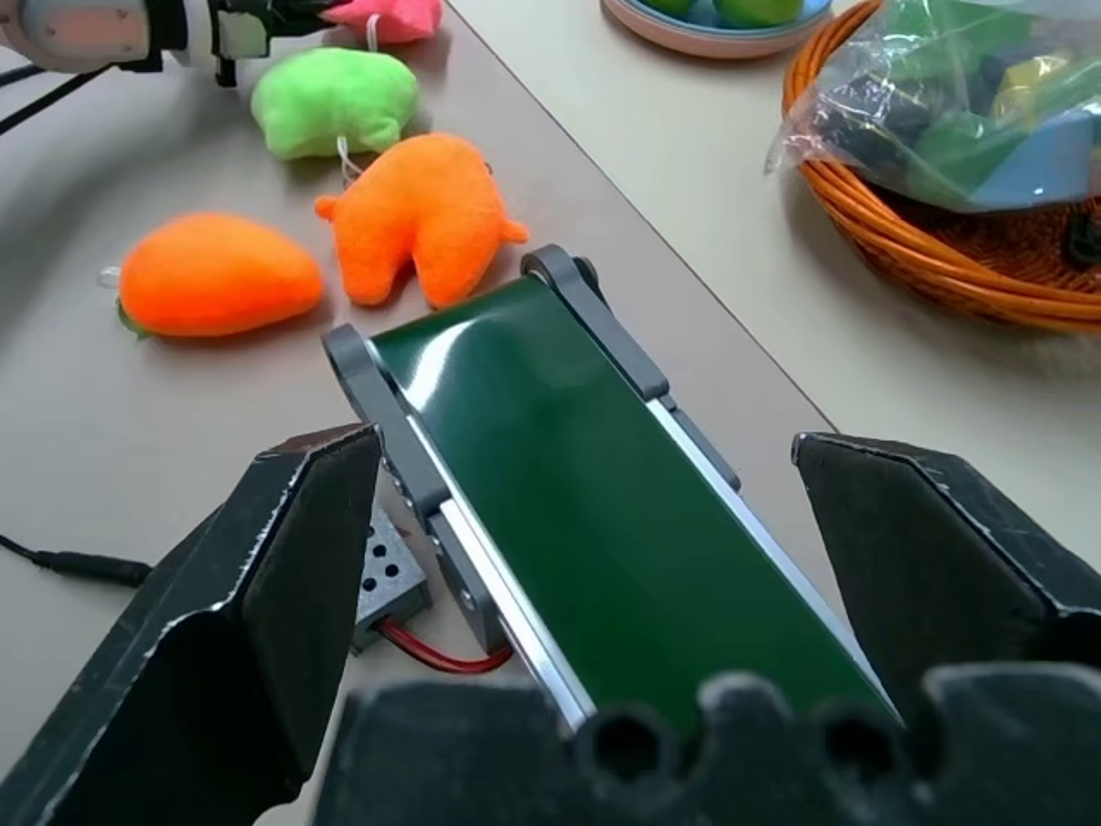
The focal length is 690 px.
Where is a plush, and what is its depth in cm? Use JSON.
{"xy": [212, 274], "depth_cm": 32.1}
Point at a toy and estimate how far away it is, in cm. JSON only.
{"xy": [425, 202], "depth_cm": 35.3}
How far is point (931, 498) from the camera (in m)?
0.071
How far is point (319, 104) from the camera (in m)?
0.386
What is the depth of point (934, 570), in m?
0.071
